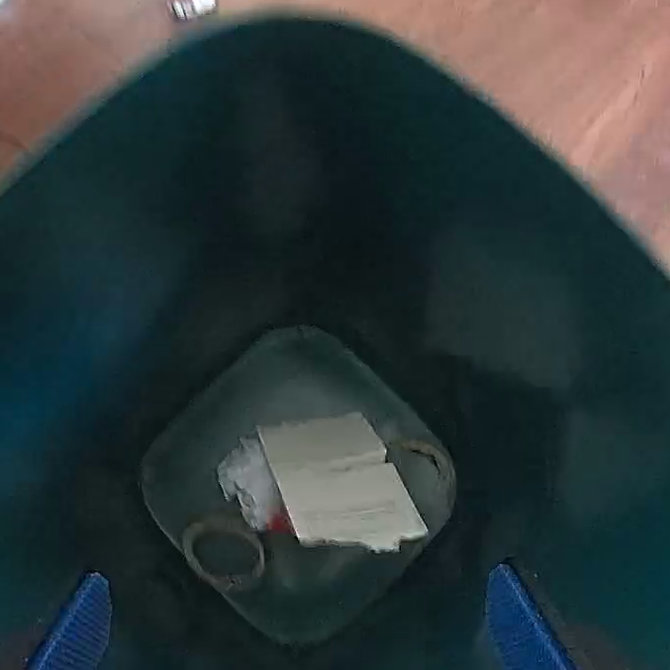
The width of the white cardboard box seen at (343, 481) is 0.070 metres.
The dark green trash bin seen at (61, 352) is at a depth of 0.235 metres.
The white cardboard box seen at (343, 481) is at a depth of 0.363 metres.
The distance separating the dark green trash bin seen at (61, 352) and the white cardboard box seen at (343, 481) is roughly 0.191 metres.
